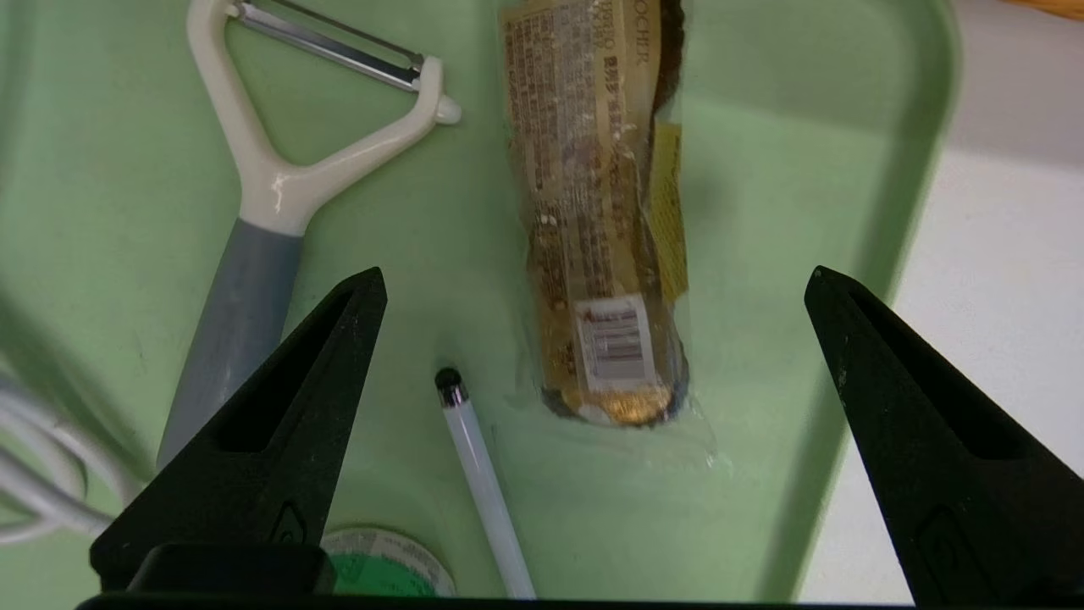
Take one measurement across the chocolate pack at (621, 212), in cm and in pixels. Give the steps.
Physical size ≈ 4.0 cm
Edge pixels: (522, 214), (681, 212)
Size in pixels = √((681 − 522)² + (214 − 212)²) = 159 px
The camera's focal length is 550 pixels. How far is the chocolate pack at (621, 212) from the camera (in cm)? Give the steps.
Depth = focal length × physical size ÷ size in pixels = 550 × 4.0 ÷ 159 = 13.8 cm
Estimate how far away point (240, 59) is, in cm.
15.1
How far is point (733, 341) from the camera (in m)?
0.17
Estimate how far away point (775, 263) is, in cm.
16.9
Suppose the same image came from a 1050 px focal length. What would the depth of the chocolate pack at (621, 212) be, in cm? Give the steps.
Depth = focal length × physical size ÷ size in pixels = 1050 × 4.0 ÷ 159 = 26.4 cm
